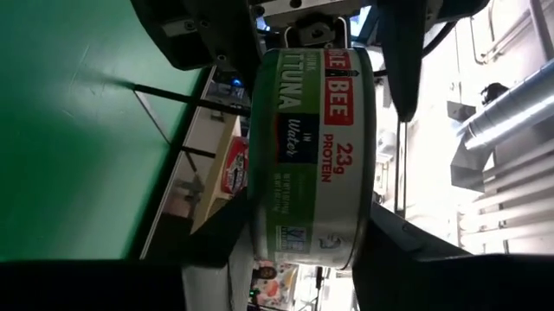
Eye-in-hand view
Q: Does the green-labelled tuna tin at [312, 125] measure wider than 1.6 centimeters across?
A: Yes
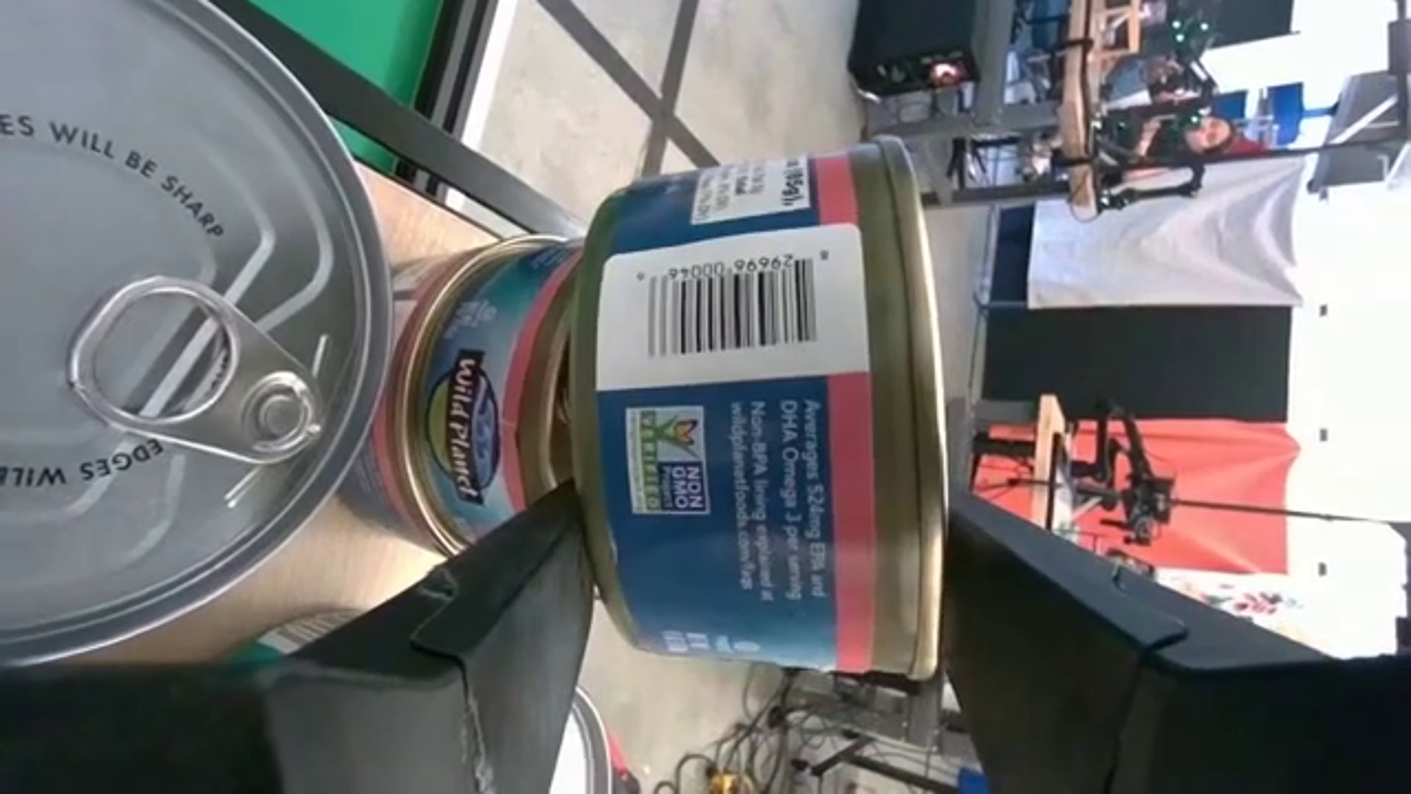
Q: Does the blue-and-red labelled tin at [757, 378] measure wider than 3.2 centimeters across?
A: Yes
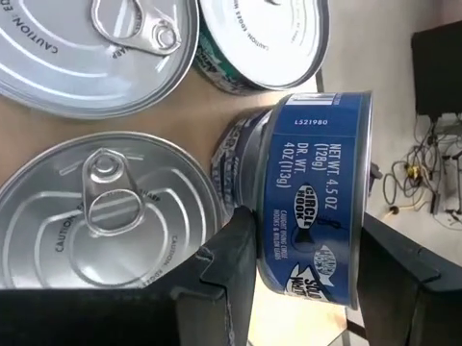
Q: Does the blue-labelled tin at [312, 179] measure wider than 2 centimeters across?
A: Yes
